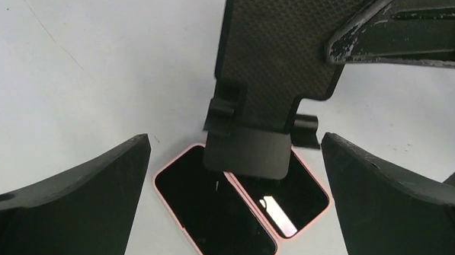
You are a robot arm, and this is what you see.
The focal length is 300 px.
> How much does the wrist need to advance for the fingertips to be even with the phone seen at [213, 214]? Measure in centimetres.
2.8
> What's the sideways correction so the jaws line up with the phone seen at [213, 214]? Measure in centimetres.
left 2.6
